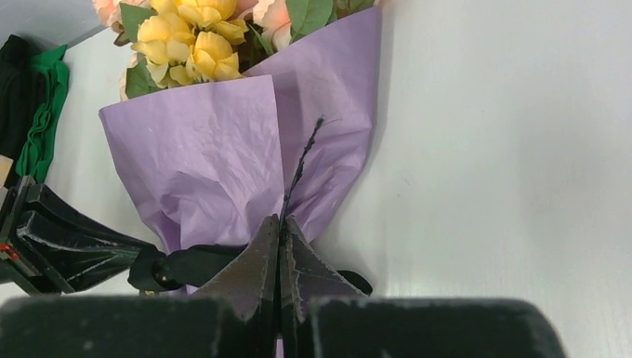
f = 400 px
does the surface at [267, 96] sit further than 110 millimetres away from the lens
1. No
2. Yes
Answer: 2.
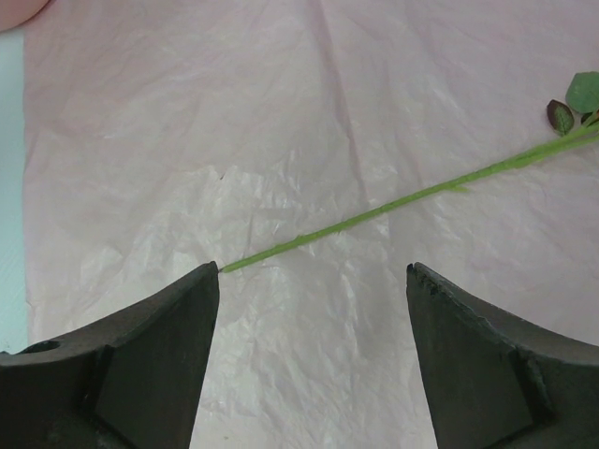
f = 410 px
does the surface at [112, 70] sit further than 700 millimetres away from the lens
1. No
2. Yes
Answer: 1.
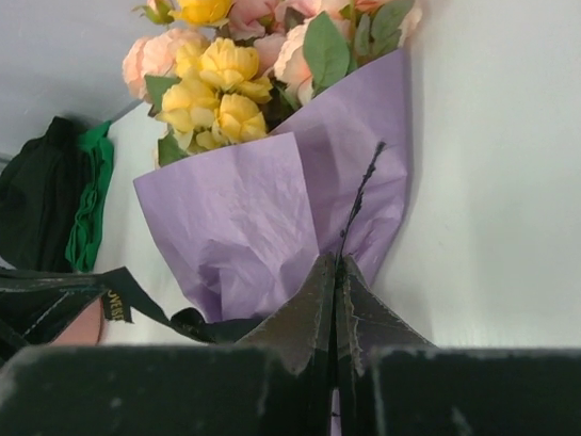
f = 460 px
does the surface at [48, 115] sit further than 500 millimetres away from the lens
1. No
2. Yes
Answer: 2.
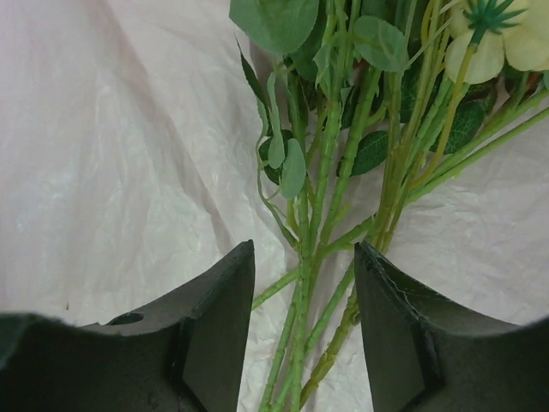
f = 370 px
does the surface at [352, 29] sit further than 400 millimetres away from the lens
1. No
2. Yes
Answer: 1.
